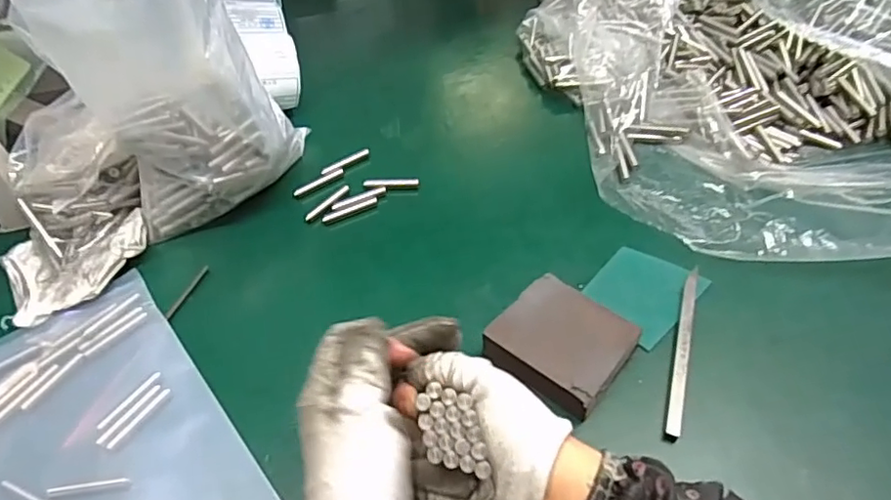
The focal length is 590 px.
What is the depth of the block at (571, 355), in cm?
39.0
